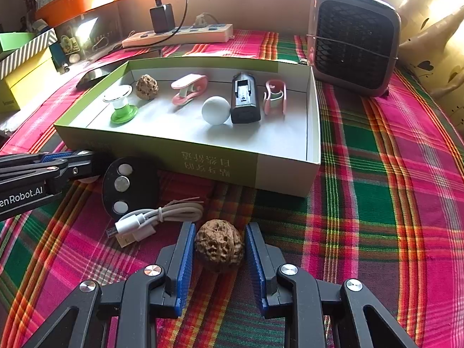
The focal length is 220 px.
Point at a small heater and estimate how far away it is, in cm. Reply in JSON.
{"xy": [352, 29], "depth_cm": 17.1}
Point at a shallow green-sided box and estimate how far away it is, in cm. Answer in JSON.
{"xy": [251, 162], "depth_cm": 13.0}
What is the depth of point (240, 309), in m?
0.102
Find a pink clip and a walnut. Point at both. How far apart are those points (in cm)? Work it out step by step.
Pink clip: at (192, 85), depth ≈ 22.0 cm
Walnut: at (220, 246), depth ≈ 10.3 cm
Gap across the image ≈ 13.3 cm
Depth gap = 22.0 - 10.3 = 11.7 cm
Distance = √(gap across the image² + depth gap²) = √(13.3² + 11.7²) = 17.7 cm
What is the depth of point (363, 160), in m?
0.160
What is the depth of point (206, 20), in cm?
40.8
